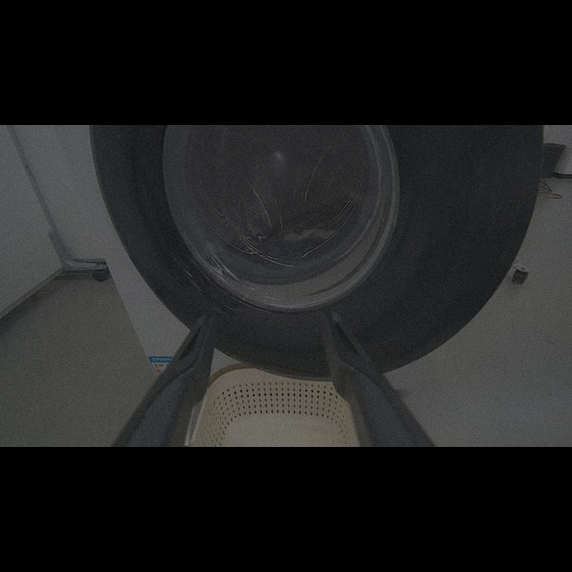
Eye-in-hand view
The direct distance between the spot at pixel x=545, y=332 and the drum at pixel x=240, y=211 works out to 0.953 m.
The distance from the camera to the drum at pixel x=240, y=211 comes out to 0.450 m.
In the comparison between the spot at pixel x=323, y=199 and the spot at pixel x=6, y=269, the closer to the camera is the spot at pixel x=323, y=199.
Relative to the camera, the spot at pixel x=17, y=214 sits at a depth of 0.857 m.
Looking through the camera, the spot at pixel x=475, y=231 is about 0.237 m away.
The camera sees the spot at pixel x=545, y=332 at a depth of 0.824 m.
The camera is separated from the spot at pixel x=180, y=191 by 0.401 m.
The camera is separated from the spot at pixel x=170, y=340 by 0.530 m.
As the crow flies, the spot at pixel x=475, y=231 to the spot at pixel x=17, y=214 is 1.289 m.
